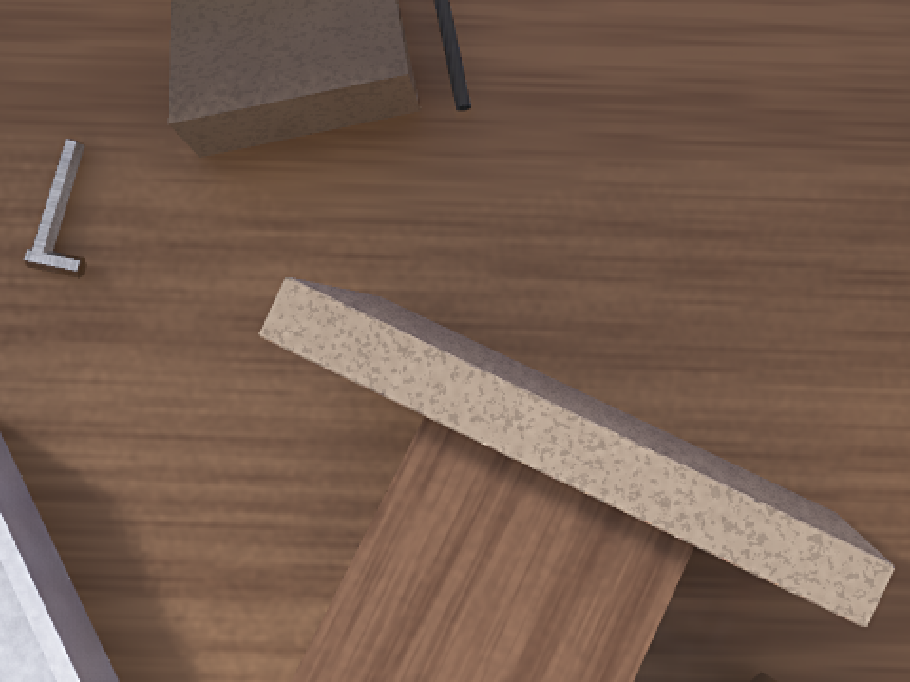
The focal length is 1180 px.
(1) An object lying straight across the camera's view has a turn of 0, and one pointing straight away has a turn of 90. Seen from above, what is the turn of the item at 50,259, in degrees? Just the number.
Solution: 77
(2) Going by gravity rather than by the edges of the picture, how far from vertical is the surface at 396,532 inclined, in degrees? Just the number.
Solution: 90
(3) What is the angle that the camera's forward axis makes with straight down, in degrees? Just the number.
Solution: 12
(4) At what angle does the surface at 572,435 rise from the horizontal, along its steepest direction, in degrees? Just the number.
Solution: 11
